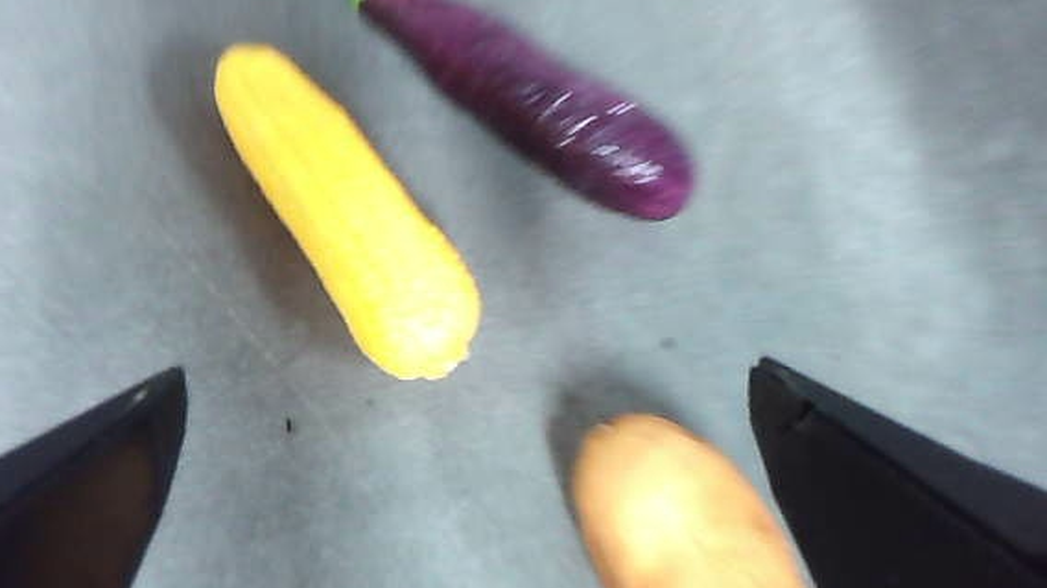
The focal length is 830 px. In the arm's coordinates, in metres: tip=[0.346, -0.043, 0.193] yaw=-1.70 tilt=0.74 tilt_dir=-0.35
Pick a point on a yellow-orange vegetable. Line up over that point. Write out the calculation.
Yellow-orange vegetable: at (402, 288)
Where the gripper would land: (376, 472)
Gap right in the image ≈ 0.003 m
Gap up in the image ≈ 0.054 m
Image right, in the arm's axes = (cos(yaw), sin(yaw)) = (cos(-1.70), sin(-1.70)) = (-0.129, -0.992)
Image up, in the arm's axes = (-sin(yaw), cos(yaw)) = (0.992, -0.129)
Move = gap right * image right + gap up * image up = 0.003 * (-0.129, -0.992) + 0.054 * (0.992, -0.129) = (0.053, -0.010) m
Goal = tip + move = (0.346, -0.043) + (0.053, -0.010) = (0.399, -0.053) m
Length of the move = sqrt(0.053^2 + (-0.010)^2) = 0.054 m
Lined up already (within 0.02 m)? 0.054 >= 0.02, so no
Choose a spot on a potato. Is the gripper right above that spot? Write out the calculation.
Potato: at (692, 559)
Where the gripper would land: (376, 472)
Gap right in the image ≈ 0.089 m
Gap up in the image ≈ -0.028 m
Image right, in the arm's axes = (cos(yaw), sin(yaw)) = (cos(-1.70), sin(-1.70)) = (-0.129, -0.992)
Image up, in the arm's axes = (-sin(yaw), cos(yaw)) = (0.992, -0.129)
Move = gap right * image right + gap up * image up = 0.089 * (-0.129, -0.992) + (-0.028) * (0.992, -0.129) = (-0.039, -0.085) m
Goal = tip + move = (0.346, -0.043) + (-0.039, -0.085) = (0.307, -0.128) m
Length of the move = sqrt((-0.039)^2 + (-0.085)^2) = 0.094 m
Lined up (within 0.02 m)? 0.094 >= 0.02, so no
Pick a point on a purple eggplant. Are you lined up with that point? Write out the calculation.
Purple eggplant: at (564, 118)
Where the gripper would land: (376, 472)
Gap right in the image ≈ 0.061 m
Gap up in the image ≈ 0.122 m
Image right, in the arm's axes = (cos(yaw), sin(yaw)) = (cos(-1.70), sin(-1.70)) = (-0.129, -0.992)
Image up, in the arm's axes = (-sin(yaw), cos(yaw)) = (0.992, -0.129)
Move = gap right * image right + gap up * image up = 0.061 * (-0.129, -0.992) + 0.122 * (0.992, -0.129) = (0.113, -0.076) m
Goal = tip + move = (0.346, -0.043) + (0.113, -0.076) = (0.459, -0.119) m
Length of the move = sqrt(0.113^2 + (-0.076)^2) = 0.136 m
Lined up (within 0.02 m)? 0.136 >= 0.02, so no
